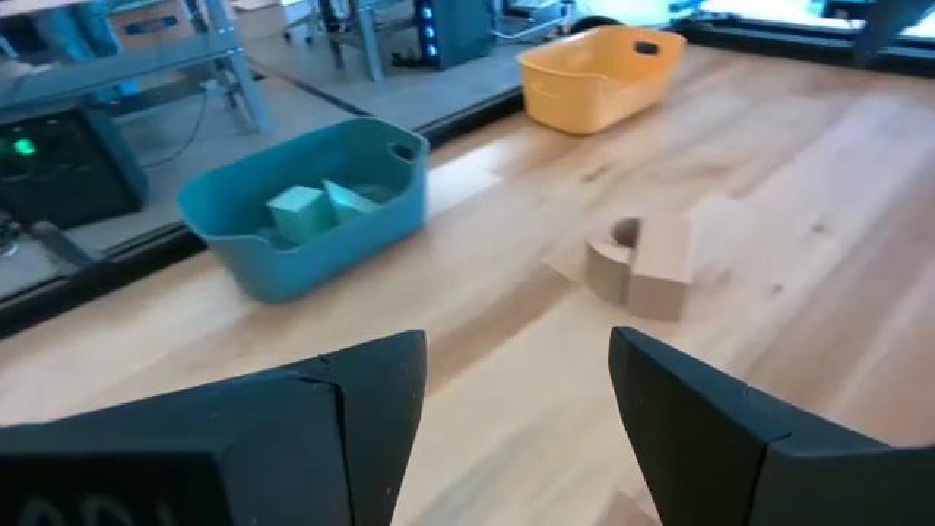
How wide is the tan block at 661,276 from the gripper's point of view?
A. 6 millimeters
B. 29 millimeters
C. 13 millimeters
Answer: B.
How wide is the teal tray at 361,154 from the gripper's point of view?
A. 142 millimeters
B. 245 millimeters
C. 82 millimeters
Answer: A.
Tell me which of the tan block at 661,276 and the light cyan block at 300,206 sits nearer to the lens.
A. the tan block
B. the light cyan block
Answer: A.
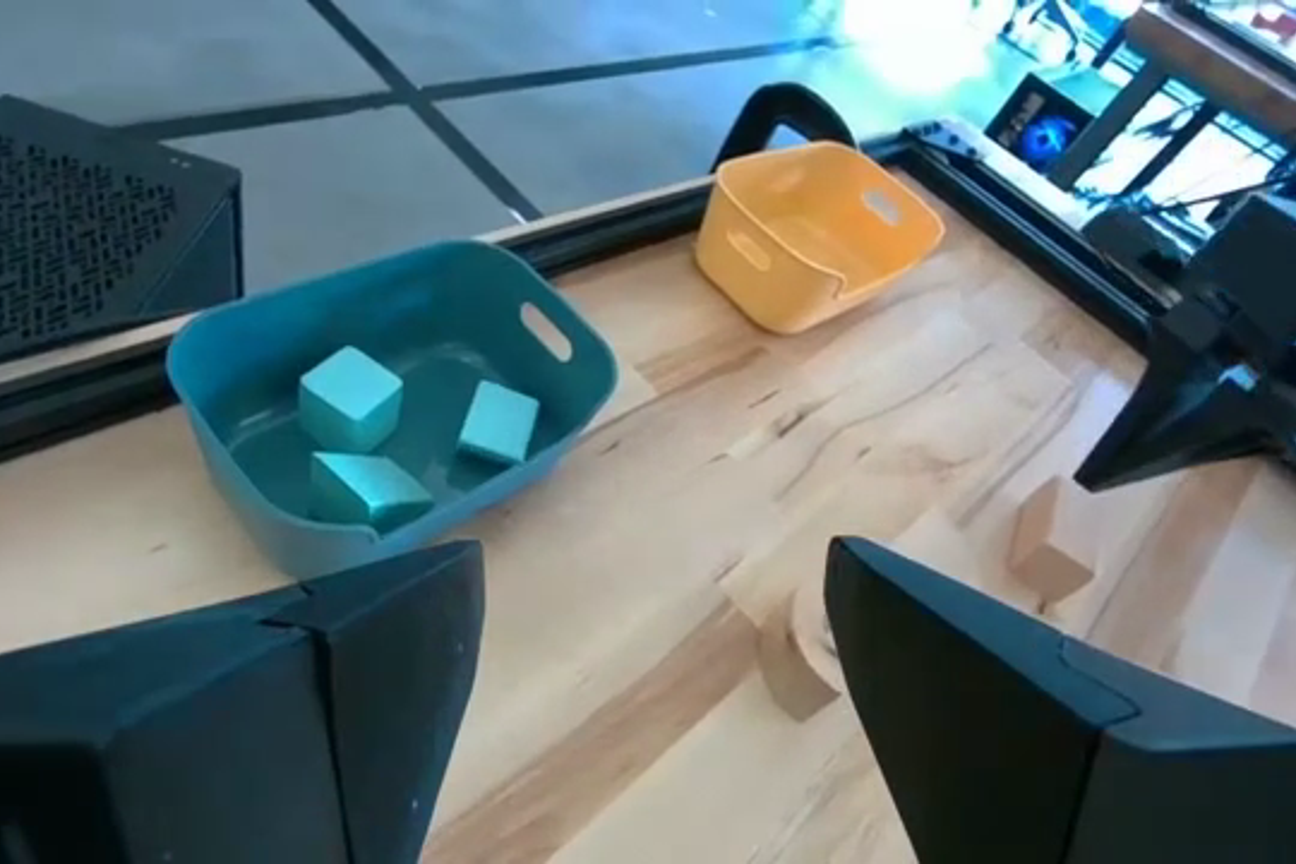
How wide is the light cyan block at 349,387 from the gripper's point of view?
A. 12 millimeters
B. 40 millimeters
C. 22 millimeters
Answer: B.
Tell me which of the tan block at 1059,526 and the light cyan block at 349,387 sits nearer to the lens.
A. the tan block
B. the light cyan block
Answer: B.
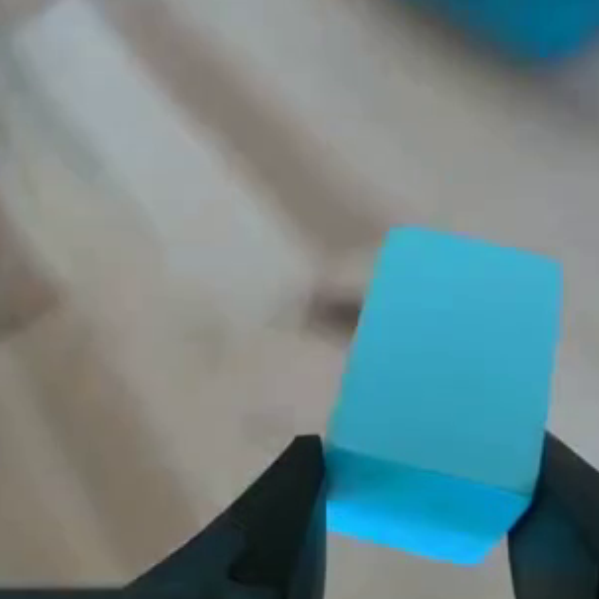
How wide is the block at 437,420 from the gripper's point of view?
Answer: 30 millimeters
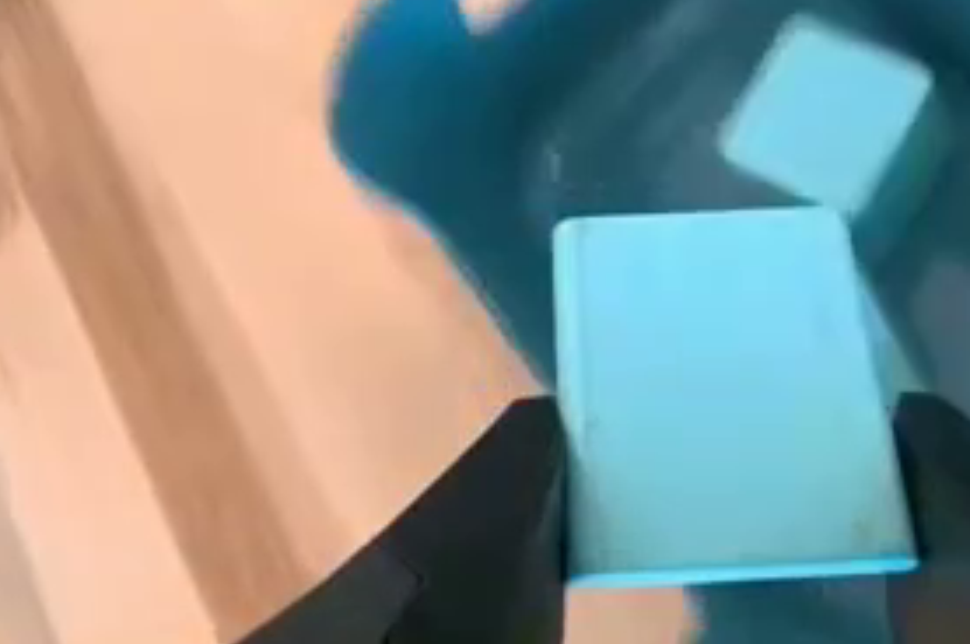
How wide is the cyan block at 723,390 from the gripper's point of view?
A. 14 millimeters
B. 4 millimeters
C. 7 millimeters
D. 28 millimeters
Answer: D.
